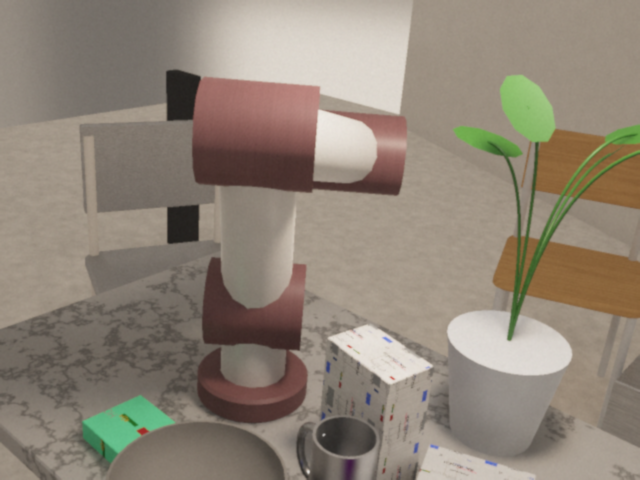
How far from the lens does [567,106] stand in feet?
13.439

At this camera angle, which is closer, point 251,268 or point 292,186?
point 292,186

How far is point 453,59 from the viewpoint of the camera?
5.021 metres

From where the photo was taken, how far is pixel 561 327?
2.936 meters

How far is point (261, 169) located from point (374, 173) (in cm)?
28.5

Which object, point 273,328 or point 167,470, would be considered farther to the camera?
point 273,328

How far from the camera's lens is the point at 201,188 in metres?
2.229

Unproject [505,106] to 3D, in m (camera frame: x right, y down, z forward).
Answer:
(0.194, -0.140, 0.766)

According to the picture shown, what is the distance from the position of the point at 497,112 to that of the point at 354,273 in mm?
1962

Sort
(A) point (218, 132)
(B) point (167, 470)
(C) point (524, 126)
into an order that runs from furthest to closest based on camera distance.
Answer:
(B) point (167, 470) > (C) point (524, 126) > (A) point (218, 132)

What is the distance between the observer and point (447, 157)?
16.533 ft

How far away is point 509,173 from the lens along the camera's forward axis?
460.6 centimetres

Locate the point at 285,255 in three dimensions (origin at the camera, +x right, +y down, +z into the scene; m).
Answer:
(-0.039, 0.018, 0.835)

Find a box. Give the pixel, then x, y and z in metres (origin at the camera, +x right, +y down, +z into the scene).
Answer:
(379, 394), at (0.061, 0.158, 0.751)

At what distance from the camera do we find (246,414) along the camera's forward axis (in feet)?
2.959

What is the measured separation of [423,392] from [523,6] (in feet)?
13.235

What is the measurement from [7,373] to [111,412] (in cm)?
19.4

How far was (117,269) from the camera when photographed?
2088 mm
